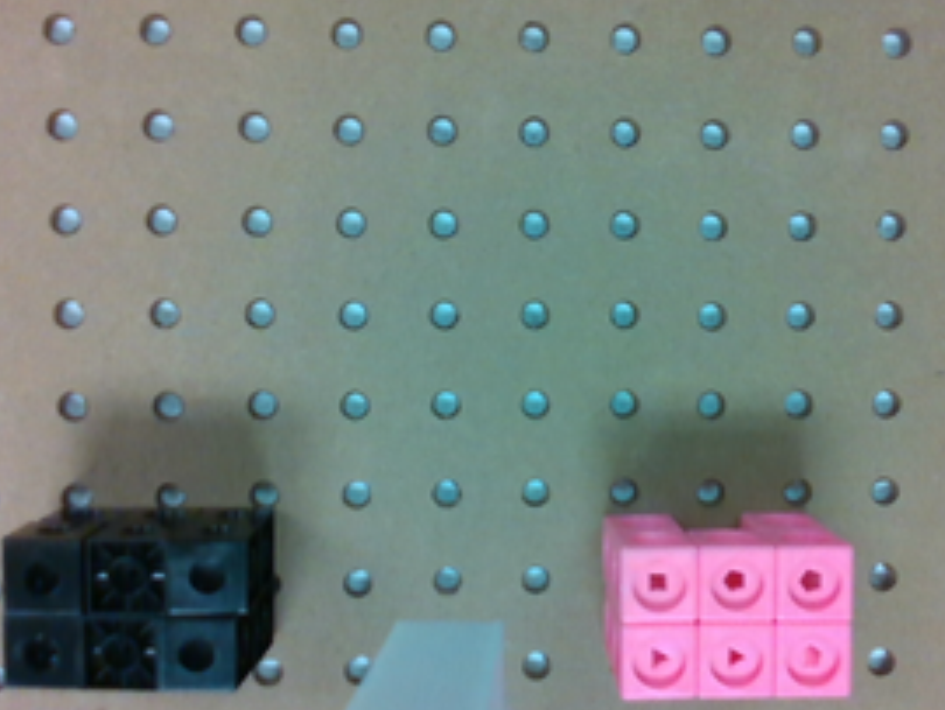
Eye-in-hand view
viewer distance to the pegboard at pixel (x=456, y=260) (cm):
29.9
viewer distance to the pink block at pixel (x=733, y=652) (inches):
10.8
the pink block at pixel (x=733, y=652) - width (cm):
1.9
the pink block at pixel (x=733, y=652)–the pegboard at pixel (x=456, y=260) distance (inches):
5.1
